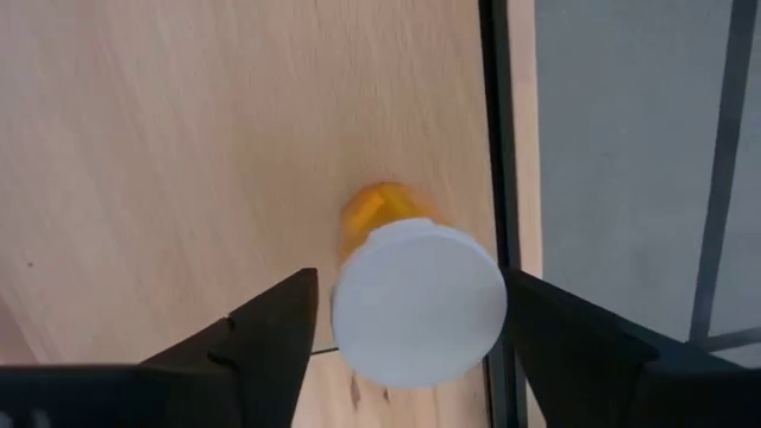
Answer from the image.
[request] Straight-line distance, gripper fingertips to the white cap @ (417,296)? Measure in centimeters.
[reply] 1.4cm.
